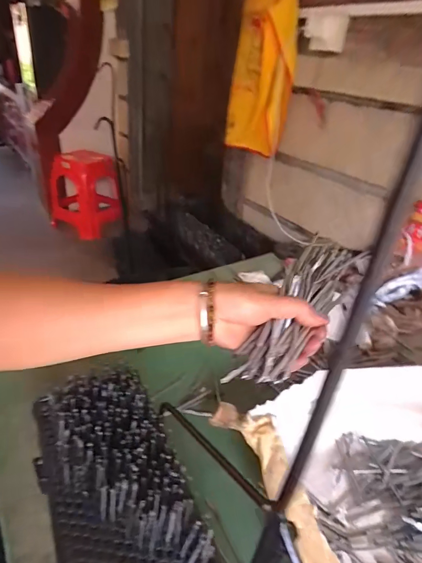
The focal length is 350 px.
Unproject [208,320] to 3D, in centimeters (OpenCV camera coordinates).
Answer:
(-0.2, 3.4, 31.1)

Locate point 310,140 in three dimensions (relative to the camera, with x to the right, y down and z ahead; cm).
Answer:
(35.4, -49.9, 123.4)

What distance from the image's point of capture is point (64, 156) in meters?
2.284

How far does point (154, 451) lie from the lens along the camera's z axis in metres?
0.384

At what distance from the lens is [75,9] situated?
85.38 inches

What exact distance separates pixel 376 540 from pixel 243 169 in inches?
51.51

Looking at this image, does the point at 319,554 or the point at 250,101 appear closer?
the point at 319,554

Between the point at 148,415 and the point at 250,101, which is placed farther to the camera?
the point at 250,101

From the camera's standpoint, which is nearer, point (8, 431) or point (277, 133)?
point (8, 431)

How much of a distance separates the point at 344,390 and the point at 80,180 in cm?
234.7

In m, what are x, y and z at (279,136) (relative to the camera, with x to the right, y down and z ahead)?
(0.257, -0.544, 1.306)

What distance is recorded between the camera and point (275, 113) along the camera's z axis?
125.9 centimetres

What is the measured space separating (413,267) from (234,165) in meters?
0.862

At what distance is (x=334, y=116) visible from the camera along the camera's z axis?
3.749ft

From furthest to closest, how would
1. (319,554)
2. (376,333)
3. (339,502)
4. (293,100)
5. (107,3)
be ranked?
(107,3)
(293,100)
(376,333)
(339,502)
(319,554)

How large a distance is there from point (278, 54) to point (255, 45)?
0.096 meters

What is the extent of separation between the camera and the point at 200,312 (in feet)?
1.039

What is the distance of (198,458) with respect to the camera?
56.3cm

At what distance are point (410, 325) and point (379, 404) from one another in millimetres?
335

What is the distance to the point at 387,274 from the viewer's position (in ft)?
3.178

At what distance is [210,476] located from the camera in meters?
0.551

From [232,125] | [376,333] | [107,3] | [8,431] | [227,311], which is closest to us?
[227,311]

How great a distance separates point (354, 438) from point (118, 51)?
8.892ft
